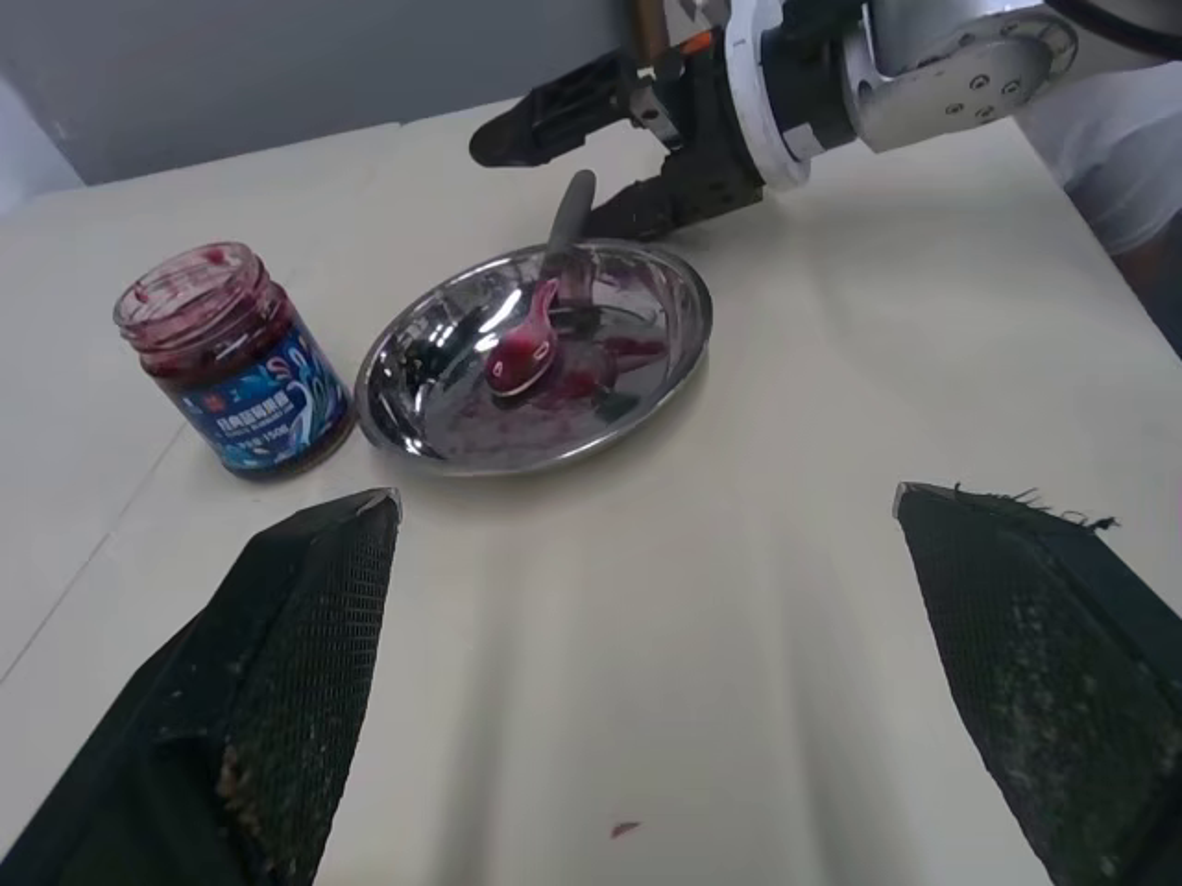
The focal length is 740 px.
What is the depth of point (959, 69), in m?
0.24
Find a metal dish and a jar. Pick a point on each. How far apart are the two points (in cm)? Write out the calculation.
Metal dish: pixel (634, 312), depth ≈ 29.2 cm
Jar: pixel (218, 336), depth ≈ 24.7 cm
Gap in the image plane ≈ 14.5 cm
Depth gap = 29.2 − 24.7 = 4.5 cm
Total distance = √(gap in the image plane² + depth gap²) = √(14.5² + 4.5²) = 15.2 cm
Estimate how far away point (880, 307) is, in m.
0.28
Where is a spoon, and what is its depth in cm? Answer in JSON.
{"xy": [523, 355], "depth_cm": 29.4}
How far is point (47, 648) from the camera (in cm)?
26.1
